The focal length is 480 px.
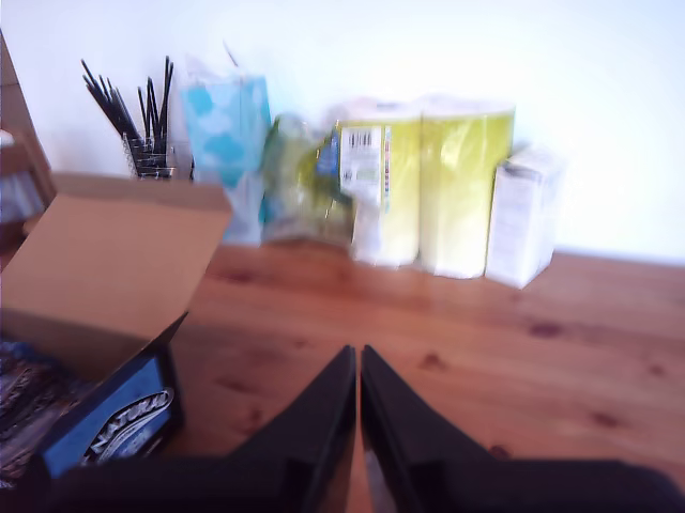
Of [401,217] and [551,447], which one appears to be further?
[401,217]

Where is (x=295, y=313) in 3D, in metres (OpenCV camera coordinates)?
(-0.067, 0.068, 0.605)

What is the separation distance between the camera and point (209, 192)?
471mm

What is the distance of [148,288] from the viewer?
1.453ft

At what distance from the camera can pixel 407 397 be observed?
9.9 cm

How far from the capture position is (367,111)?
660mm

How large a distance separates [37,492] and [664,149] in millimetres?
730

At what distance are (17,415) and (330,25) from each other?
0.606 meters

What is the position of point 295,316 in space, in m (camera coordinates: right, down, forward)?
(-0.066, 0.071, 0.597)

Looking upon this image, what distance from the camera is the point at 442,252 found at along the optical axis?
2.185ft

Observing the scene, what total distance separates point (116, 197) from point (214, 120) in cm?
25.4

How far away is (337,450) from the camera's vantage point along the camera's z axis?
0.306 ft

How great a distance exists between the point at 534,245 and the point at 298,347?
1.072ft

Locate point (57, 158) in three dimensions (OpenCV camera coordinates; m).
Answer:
(-0.613, -0.211, 1.021)

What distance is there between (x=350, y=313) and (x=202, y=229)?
0.218 metres

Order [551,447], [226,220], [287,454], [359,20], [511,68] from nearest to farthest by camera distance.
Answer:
[287,454] < [551,447] < [226,220] < [511,68] < [359,20]

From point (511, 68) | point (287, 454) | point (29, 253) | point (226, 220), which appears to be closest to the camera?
point (287, 454)

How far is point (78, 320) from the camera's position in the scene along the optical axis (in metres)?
0.440

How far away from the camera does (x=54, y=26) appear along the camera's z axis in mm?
873

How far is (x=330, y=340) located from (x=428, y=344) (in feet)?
0.362

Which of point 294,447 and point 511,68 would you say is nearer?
point 294,447

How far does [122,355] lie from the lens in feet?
1.431

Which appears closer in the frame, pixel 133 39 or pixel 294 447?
pixel 294 447
